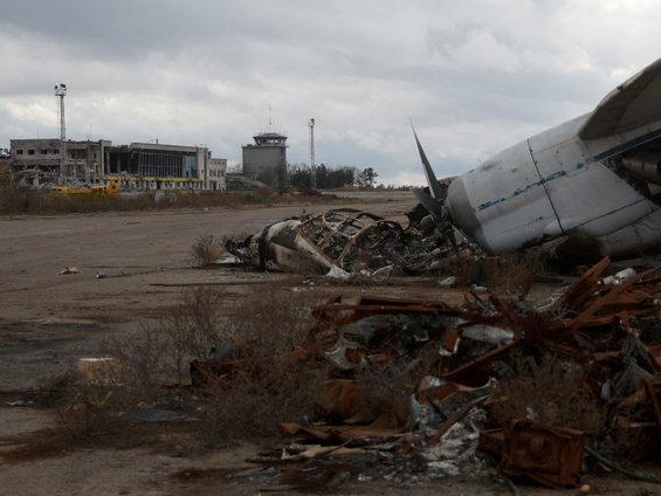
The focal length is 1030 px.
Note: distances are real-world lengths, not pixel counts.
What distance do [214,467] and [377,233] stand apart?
14.4 metres

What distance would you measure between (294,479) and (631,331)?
2.52 m

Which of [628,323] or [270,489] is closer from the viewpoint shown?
[270,489]

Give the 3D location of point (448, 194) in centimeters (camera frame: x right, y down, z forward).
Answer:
(210, -95, 1830)

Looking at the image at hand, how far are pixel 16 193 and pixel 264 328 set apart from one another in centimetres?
5163

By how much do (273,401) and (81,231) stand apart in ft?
108

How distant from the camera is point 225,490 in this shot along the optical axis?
19.7 feet

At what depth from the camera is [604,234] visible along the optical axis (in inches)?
665

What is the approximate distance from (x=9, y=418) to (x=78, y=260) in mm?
17614

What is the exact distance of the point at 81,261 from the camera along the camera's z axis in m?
25.0

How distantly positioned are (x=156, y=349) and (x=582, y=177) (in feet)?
32.4

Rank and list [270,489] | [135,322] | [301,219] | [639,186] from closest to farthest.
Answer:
[270,489] → [135,322] → [639,186] → [301,219]

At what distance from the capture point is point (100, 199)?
6514cm

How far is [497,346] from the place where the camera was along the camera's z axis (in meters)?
7.48

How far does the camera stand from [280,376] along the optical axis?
7523 mm

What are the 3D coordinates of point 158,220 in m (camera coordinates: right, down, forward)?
(-7.96, -1.28, 48.97)

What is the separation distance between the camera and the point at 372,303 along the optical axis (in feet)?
27.5

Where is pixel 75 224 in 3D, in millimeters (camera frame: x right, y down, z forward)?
(-10772, -1025, 44983)

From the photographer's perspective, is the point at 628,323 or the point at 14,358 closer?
the point at 628,323

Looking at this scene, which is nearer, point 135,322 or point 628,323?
point 628,323

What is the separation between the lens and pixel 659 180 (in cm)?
1612

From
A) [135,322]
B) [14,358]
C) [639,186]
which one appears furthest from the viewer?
[639,186]

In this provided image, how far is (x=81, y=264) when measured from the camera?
78.6 feet
